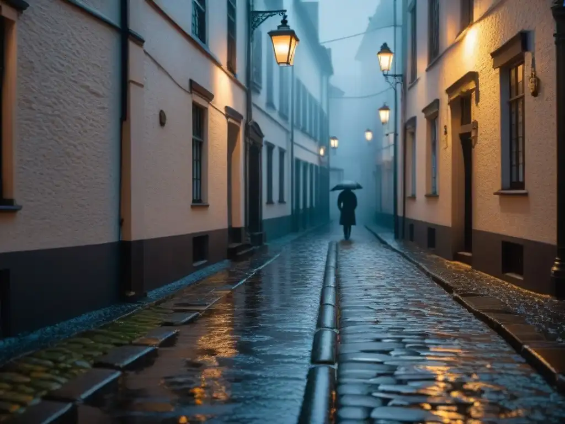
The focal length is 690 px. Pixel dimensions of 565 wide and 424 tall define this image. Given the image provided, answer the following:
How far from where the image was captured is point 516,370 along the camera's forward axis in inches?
206

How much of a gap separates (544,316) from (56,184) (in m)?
5.24

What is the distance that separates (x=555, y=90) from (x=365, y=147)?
4059 cm

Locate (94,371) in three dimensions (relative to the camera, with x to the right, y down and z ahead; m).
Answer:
(-1.39, 1.18, 5.05)

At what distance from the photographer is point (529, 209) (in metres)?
9.33

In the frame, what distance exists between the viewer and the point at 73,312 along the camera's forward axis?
24.0ft

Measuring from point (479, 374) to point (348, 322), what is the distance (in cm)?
230

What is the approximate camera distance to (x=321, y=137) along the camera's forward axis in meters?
37.9

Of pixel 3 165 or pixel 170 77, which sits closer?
pixel 3 165

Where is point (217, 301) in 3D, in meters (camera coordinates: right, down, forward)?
(-0.83, 1.14, 8.80)

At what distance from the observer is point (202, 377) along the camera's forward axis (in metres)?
5.04

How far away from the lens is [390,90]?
31.6 m

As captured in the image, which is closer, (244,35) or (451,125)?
(451,125)

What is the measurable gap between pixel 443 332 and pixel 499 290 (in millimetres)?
3003

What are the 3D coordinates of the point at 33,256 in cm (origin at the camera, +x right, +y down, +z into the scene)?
(-239, 43, 658)

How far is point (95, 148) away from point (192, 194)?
4.45 metres

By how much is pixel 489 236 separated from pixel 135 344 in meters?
7.02

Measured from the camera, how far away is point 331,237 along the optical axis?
2492cm

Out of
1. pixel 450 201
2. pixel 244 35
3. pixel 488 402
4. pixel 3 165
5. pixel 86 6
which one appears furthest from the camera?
pixel 244 35

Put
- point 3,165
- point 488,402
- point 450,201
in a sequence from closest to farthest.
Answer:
1. point 488,402
2. point 3,165
3. point 450,201

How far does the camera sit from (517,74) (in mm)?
10258

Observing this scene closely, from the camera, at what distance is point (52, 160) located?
6.96 metres
